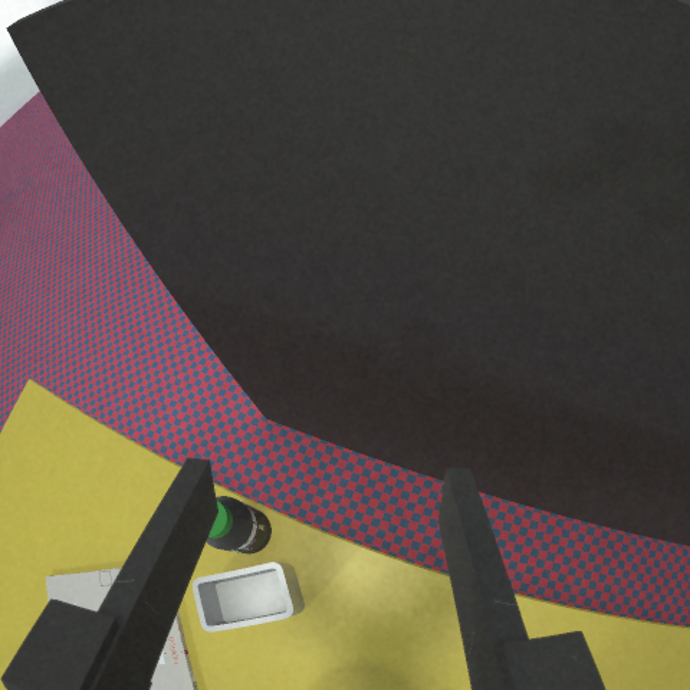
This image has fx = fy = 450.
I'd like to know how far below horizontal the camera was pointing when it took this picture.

Roughly 60 degrees.

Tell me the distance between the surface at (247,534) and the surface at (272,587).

Roughly 7.7 cm.

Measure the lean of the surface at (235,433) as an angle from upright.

Roughly 90 degrees.

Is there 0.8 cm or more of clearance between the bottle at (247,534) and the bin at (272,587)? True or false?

True.

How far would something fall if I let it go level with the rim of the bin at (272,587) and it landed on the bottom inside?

Roughly 4.2 cm.

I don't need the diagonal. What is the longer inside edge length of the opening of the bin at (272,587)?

Roughly 7.5 cm.

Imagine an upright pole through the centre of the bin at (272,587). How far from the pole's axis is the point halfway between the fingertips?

Roughly 12.3 cm.

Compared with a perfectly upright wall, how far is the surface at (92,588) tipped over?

Roughly 90 degrees.

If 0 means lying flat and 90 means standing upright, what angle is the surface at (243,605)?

Roughly 0 degrees.

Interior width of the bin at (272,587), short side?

Roughly 4.0 cm.

